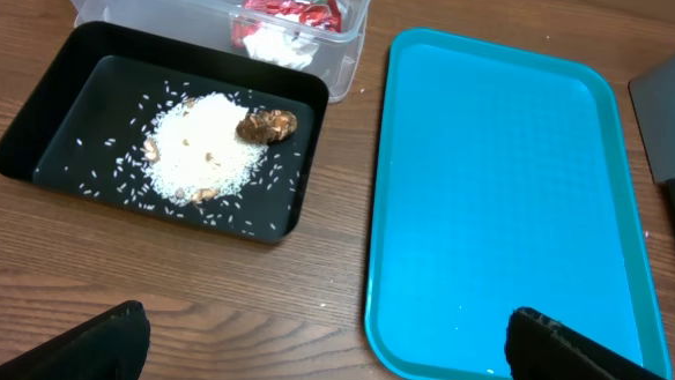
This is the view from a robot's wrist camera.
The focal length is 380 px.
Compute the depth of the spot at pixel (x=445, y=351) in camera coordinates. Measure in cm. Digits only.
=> 35.0
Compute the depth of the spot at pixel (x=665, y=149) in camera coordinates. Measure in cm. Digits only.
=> 46.4
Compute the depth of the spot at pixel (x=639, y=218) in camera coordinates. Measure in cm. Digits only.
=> 42.7
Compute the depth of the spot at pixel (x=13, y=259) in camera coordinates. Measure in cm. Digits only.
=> 32.1
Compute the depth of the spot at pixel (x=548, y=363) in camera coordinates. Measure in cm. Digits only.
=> 8.0
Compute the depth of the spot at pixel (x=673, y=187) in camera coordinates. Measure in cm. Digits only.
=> 45.0
